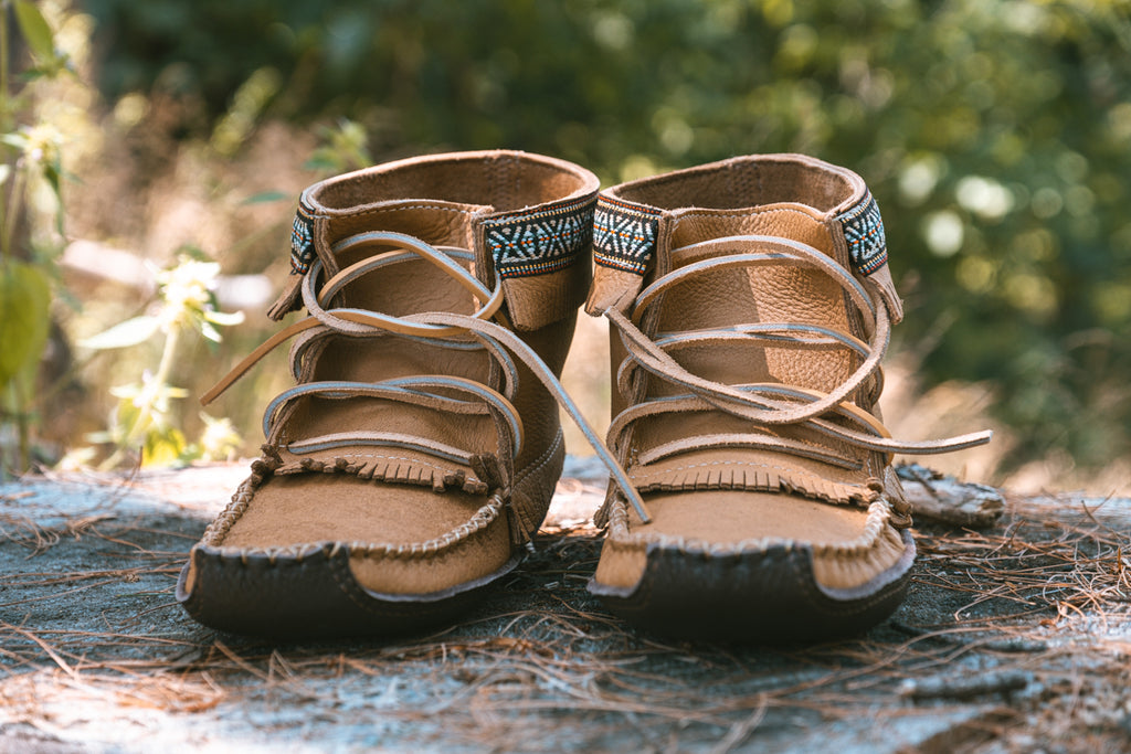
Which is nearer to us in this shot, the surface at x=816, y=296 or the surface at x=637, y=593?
the surface at x=637, y=593
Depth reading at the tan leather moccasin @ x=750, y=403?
44.4 cm
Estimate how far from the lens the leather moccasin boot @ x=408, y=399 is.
46.8 cm
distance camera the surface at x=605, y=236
46.5 cm
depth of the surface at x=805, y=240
46.0 cm
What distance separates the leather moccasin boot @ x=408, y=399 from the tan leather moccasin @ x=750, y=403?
10.9 cm
